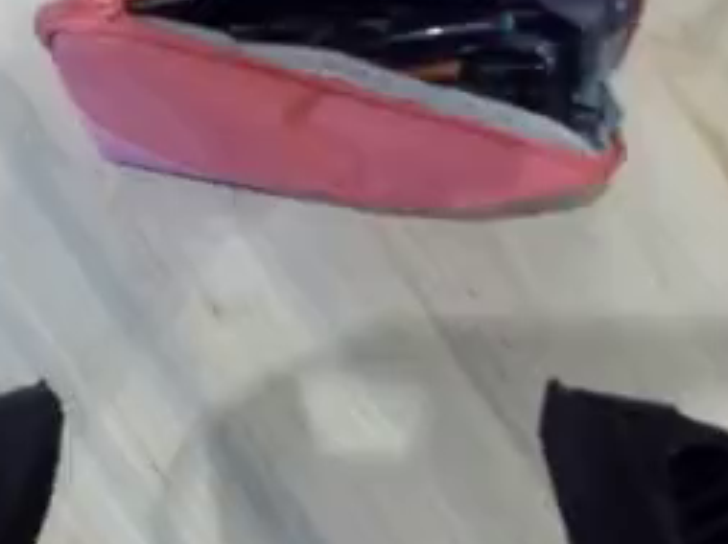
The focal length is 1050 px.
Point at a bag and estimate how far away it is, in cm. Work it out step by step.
Pixel: (312, 113)
Edge pixels: (36, 17), (610, 84)
Apparent size = sqrt((610 - 36)^2 + (84 - 17)^2) = 578 px
Real size: about 21.9 cm
Distance from the camera = focal length * real size / apparent size = 1050 * 21.9 / 578 = 39.8 cm
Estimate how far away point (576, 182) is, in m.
0.379
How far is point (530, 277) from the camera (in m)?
0.453
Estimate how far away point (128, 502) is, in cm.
47.5
